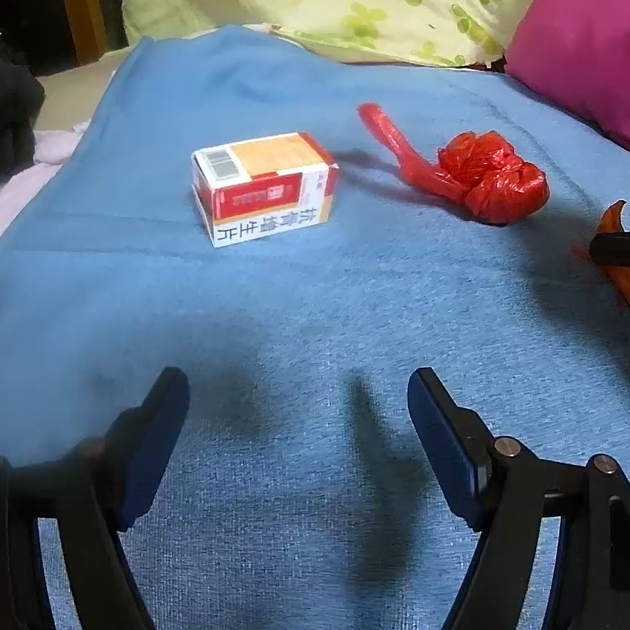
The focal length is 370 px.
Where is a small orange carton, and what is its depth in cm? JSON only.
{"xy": [254, 188], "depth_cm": 20.3}
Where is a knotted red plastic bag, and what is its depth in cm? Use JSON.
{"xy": [478, 172], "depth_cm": 20.6}
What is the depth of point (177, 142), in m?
0.352
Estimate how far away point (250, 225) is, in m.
0.222
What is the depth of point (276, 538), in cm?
11.1
